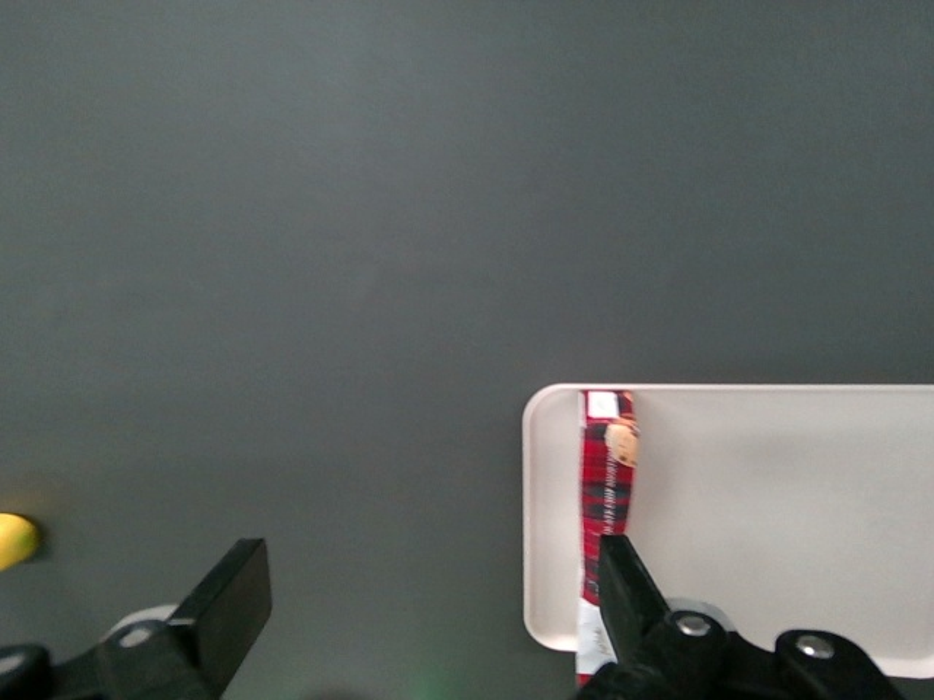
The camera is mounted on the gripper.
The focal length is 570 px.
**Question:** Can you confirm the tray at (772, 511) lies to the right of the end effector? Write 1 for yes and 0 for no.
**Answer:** 1

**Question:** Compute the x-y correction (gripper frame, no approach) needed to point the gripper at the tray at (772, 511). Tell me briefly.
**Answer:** You'd move 266 mm to the right and 126 mm down.

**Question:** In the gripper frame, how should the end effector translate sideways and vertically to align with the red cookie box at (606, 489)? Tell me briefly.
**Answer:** You'd move 116 mm to the right and 90 mm down.

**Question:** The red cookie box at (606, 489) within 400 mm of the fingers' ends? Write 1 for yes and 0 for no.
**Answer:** 1

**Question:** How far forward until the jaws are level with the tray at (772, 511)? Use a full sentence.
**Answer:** The forward offset of the tray at (772, 511) from the gripper's fingertips along the gripper's pointing direction is 289 mm.

